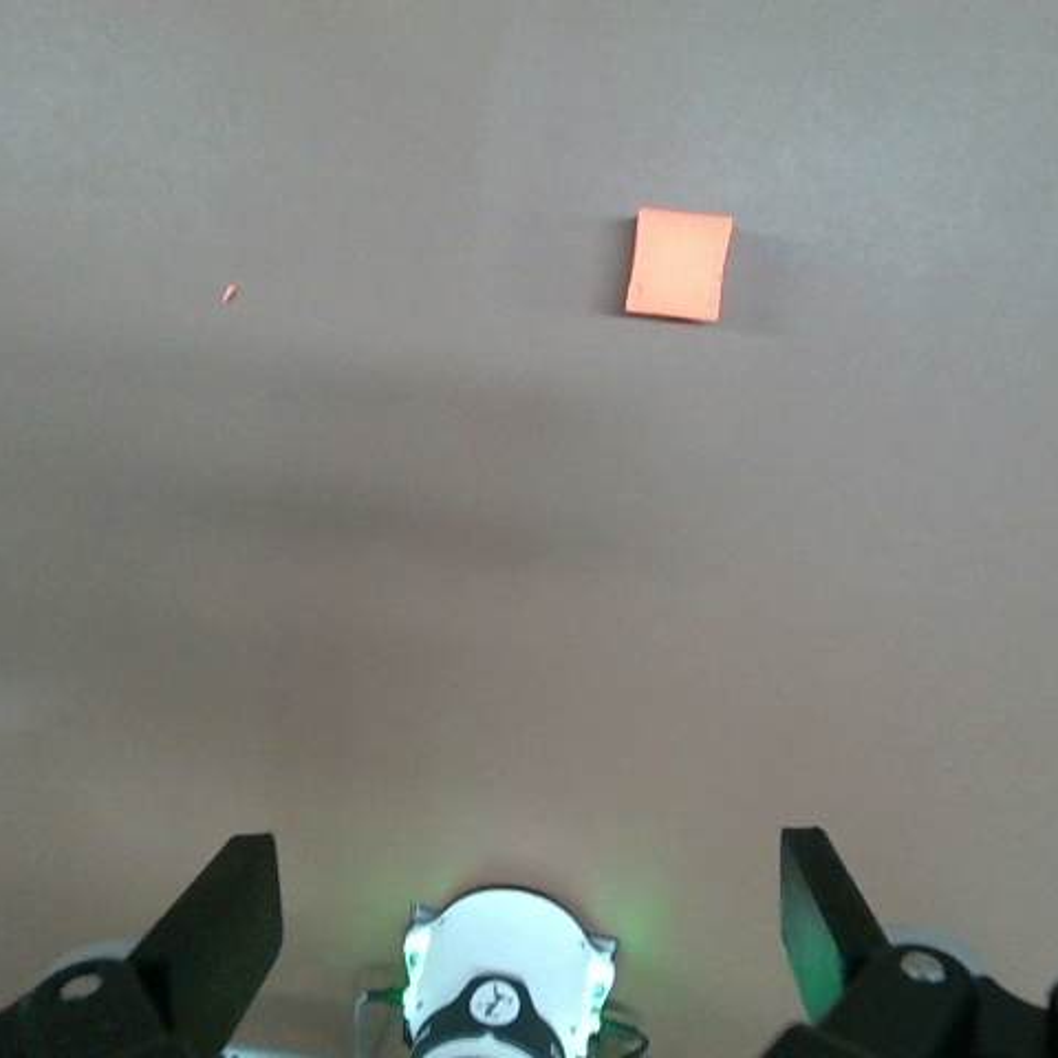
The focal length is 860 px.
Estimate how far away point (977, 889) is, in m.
0.723
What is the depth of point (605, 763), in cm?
71.5
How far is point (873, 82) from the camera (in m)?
0.549
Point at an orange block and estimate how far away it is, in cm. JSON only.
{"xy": [682, 247], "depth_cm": 56.0}
